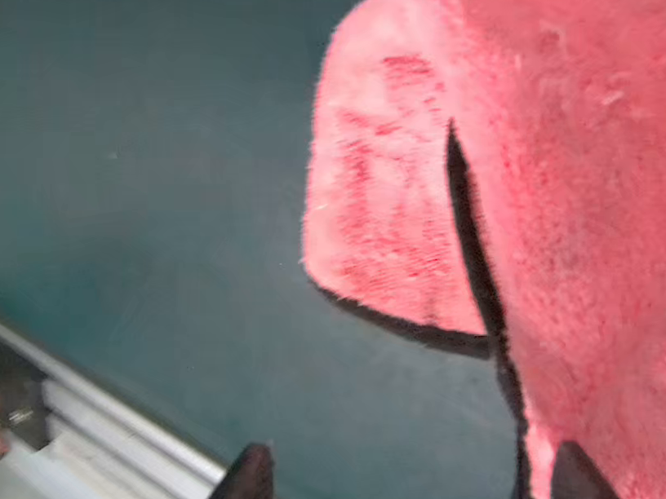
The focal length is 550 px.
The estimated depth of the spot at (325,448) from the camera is 29.8 centimetres.
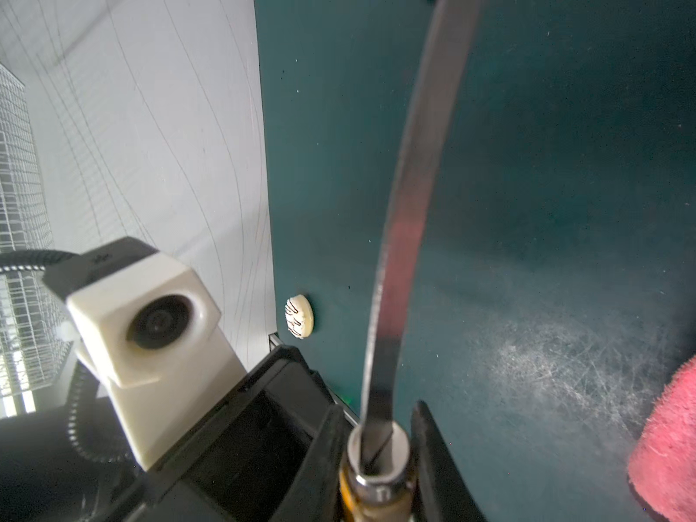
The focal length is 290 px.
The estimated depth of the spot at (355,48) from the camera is 34.1 centimetres.
